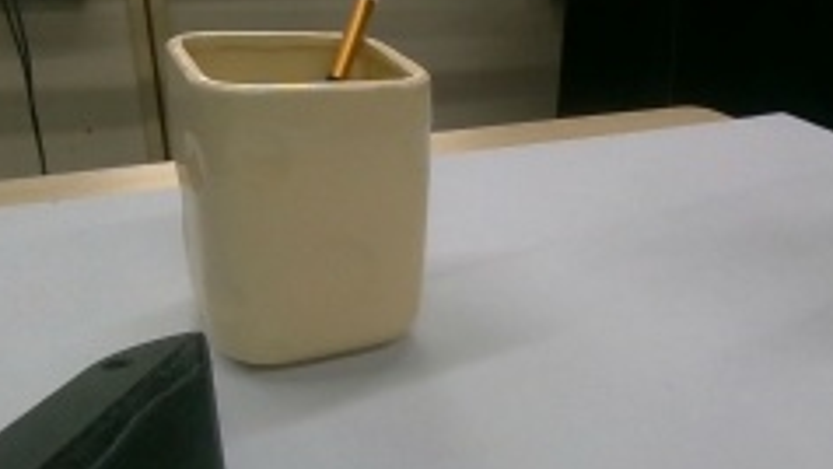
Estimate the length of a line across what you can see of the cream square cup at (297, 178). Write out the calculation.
Actual size ~ 13.4 cm
Endpoints: (297, 33), (297, 362)
Size in pixels = 362 - 33 = 329 px
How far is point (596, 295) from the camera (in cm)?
37.2
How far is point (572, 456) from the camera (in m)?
0.27
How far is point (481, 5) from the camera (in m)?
1.76
